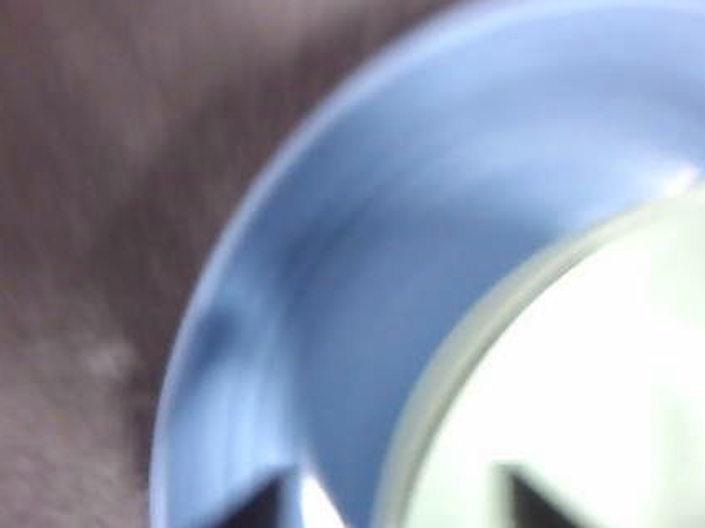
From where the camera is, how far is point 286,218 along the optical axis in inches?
5.94

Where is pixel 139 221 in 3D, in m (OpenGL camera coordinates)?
(-0.044, 0.009, -0.161)

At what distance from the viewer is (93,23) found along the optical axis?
15.6 centimetres

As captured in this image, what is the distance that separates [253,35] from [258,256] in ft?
0.156

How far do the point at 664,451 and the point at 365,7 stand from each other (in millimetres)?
124

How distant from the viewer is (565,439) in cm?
17.2

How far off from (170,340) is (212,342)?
20 mm

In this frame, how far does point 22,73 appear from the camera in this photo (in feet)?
0.508

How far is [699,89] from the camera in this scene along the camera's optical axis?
167mm

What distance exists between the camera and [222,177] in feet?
0.532

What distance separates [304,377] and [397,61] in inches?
2.67

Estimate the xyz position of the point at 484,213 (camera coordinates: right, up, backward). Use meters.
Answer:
(0.029, 0.011, -0.166)

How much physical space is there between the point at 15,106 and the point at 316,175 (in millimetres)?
61

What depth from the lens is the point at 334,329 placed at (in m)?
0.162

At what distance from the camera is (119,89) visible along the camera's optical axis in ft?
0.518

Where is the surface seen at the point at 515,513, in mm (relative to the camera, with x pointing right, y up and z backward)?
(22, -34, -99)

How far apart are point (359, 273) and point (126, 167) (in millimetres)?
53

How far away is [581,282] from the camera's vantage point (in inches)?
6.46
